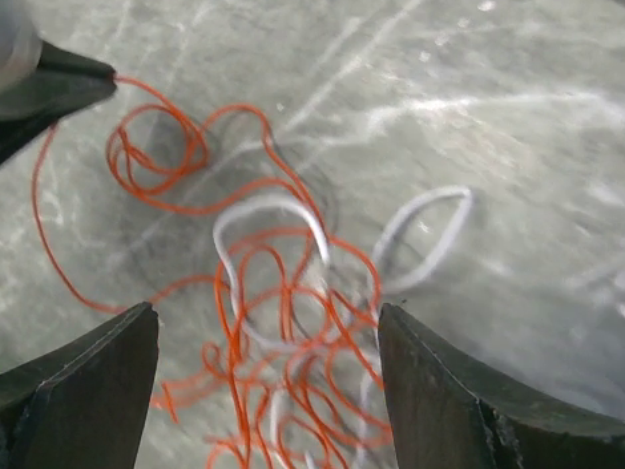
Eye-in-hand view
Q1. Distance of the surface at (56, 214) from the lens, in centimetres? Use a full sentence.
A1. Relative to the camera, the surface at (56, 214) sits at a depth of 30.1 cm.

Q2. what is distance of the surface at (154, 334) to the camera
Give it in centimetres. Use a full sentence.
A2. The surface at (154, 334) has a depth from the camera of 14.1 cm.

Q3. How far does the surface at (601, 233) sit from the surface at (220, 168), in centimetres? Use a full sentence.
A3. The straight-line distance between the surface at (220, 168) and the surface at (601, 233) is 16.6 cm.

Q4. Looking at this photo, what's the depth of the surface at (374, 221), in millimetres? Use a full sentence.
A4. The surface at (374, 221) appears at a camera distance of 226 mm.

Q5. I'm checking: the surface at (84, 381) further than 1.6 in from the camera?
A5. yep

